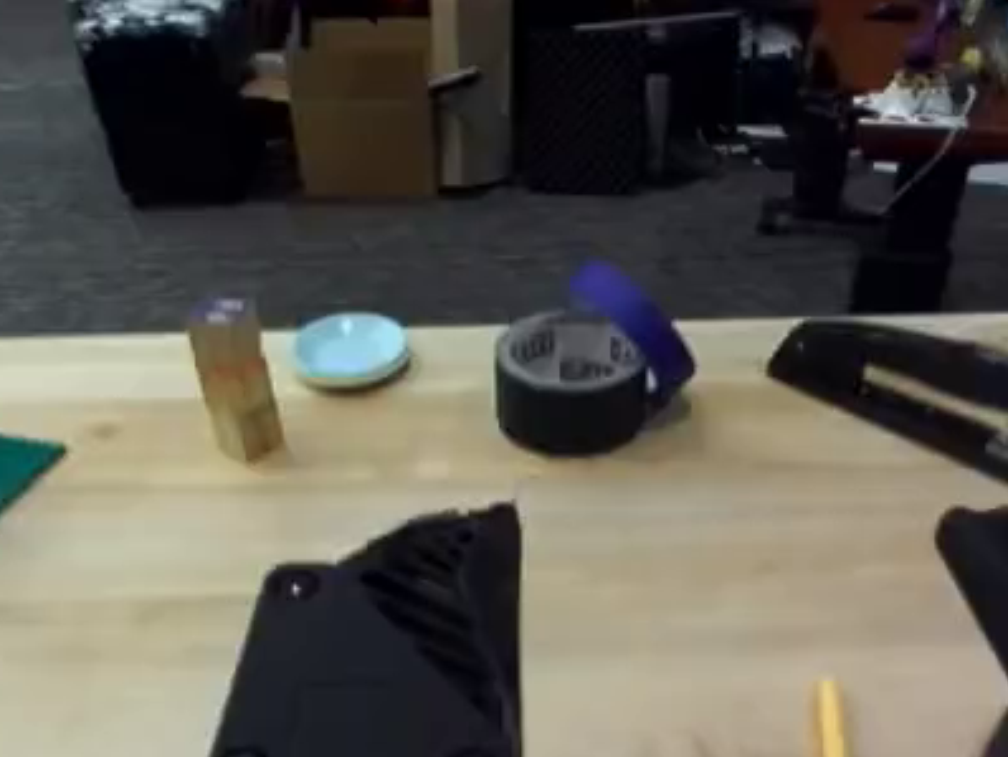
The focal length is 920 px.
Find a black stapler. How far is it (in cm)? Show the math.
Location: (892, 373)
Edges: (909, 437), (947, 341)
Span in the image = √((947 - 909)² + (437 - 341)²) = 103 px
Actual span ≈ 6.2 cm
Distance from the camera = focal length · actual span / span in the image = 920 · 6.2 / 103 = 55.4 cm
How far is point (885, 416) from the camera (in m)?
0.57
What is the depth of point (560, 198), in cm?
326.4
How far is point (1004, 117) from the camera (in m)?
1.39
